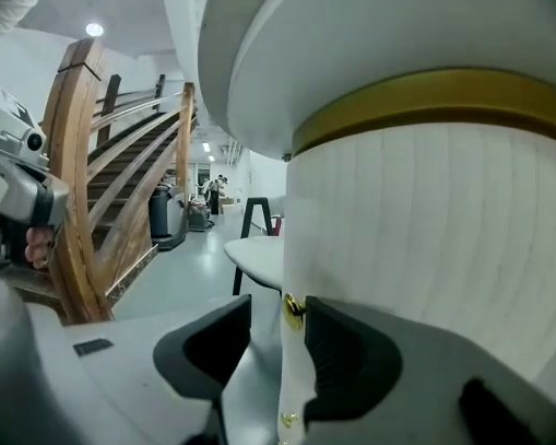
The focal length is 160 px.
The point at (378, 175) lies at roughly 2.8 inches from the camera.
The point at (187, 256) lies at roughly 62.2 inches from the camera.
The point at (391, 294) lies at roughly 2.6 inches from the camera.
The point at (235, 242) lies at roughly 28.2 inches from the camera.
